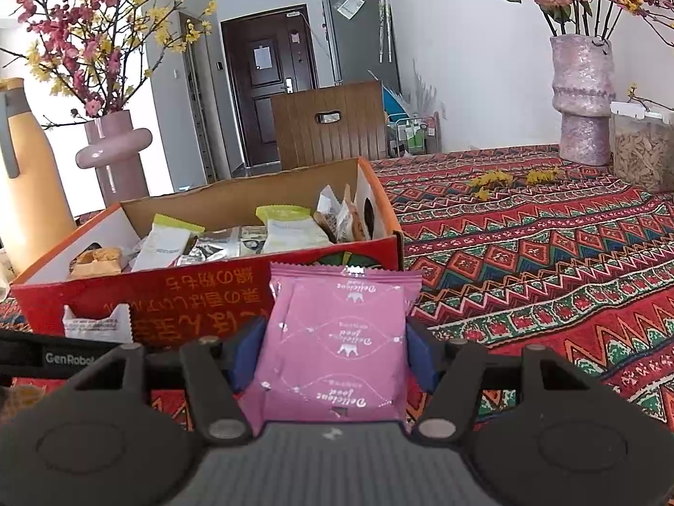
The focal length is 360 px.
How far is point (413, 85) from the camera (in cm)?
236.7
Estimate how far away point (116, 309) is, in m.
0.206
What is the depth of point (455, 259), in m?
0.300
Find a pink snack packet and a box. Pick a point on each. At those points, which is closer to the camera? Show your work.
Pink snack packet: pixel (333, 358), depth ≈ 11.9 cm
Box: pixel (176, 305), depth ≈ 21.2 cm
Comparison: 11.9 < 21.2
Closer to the camera: pink snack packet
